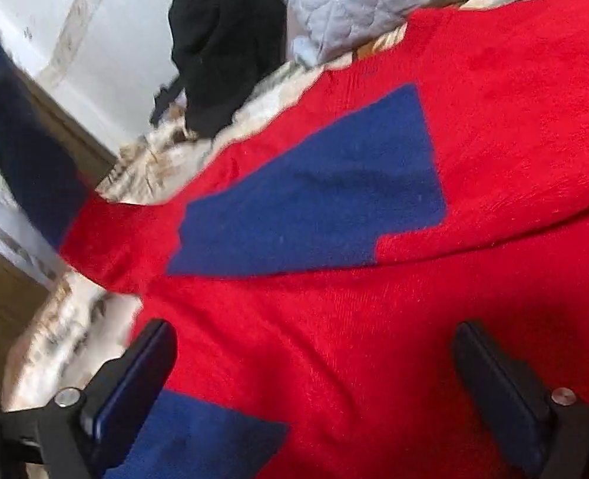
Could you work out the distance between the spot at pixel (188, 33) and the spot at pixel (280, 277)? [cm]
52.6 centimeters
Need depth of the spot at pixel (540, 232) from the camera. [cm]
10.9 centimeters
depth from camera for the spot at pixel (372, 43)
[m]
0.297 meters
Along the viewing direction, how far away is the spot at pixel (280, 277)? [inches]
7.7 inches
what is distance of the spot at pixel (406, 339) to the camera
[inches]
5.0 inches
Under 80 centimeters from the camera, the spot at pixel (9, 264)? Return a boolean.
false
